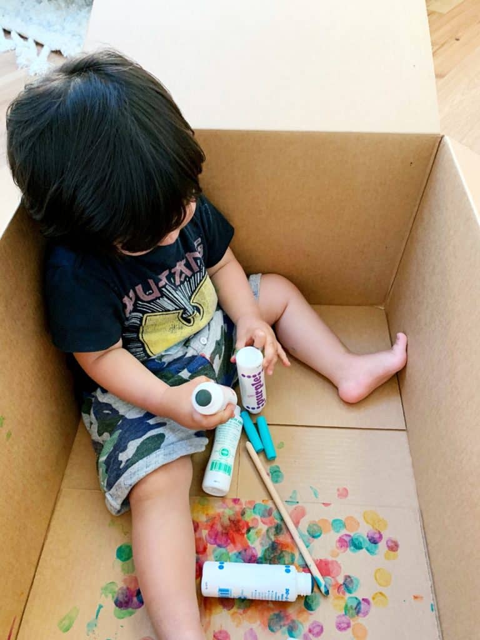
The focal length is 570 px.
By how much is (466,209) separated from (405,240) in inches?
7.0

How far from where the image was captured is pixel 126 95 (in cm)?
47

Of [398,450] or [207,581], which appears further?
[398,450]

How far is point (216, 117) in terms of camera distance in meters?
0.63

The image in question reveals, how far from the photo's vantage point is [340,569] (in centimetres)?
63

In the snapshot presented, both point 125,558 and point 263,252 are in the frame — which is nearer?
point 125,558

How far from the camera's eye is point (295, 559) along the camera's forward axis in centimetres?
64

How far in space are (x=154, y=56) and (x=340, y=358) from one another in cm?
44

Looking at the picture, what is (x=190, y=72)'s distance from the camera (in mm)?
650

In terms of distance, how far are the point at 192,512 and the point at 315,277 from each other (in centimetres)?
36

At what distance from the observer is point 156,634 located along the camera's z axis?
0.59 metres

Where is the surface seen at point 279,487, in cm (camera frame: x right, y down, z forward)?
(5, 20, 69)

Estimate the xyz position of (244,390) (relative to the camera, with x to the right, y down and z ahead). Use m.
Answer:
(0.01, 0.09, 0.69)

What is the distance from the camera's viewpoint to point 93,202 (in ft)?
1.51

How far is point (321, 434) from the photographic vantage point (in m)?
0.74

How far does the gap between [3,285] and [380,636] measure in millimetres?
519

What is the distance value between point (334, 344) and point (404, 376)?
0.33 ft

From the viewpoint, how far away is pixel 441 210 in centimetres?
63

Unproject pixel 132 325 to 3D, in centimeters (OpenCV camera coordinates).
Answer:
(-12, 1, 64)

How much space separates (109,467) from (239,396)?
8.4 inches
